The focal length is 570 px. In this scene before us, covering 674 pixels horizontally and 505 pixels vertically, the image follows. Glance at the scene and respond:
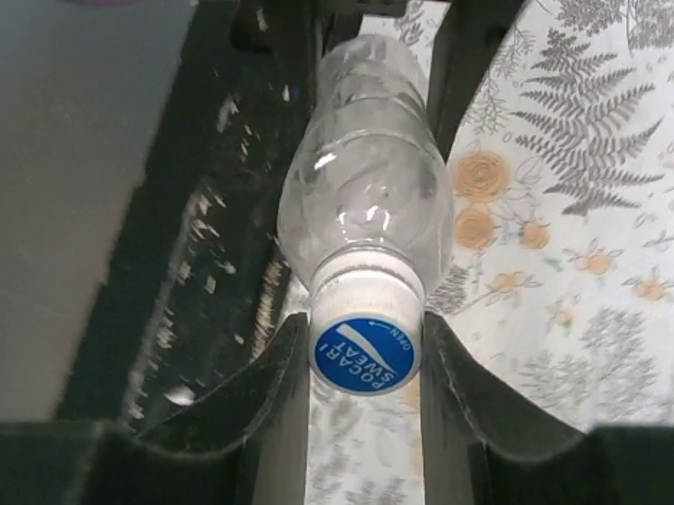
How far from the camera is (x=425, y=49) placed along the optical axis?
438 mm

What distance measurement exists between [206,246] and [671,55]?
1.196ft

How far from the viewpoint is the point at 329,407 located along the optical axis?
0.352m

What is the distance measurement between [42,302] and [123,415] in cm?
11.2

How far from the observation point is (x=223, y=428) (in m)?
0.077

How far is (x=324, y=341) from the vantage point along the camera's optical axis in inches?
5.32

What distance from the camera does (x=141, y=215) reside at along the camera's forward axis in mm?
436

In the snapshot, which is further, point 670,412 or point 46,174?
point 46,174

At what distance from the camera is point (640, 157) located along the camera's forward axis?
14.50 inches

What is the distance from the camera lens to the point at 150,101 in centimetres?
47.7

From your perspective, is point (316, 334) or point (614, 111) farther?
point (614, 111)

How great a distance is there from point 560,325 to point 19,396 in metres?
0.365

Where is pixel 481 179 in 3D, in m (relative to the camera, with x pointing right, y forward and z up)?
(0.100, 0.387, 0.051)

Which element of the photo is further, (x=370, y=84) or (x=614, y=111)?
(x=614, y=111)

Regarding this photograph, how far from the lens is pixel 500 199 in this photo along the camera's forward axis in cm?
37.8

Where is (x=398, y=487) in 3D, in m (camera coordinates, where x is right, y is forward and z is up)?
(0.036, 0.326, -0.136)

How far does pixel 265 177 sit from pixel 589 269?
9.37 inches

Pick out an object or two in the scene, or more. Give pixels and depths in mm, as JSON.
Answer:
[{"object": "bottle", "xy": [367, 199], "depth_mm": 166}, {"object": "cap", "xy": [363, 353], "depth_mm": 136}]
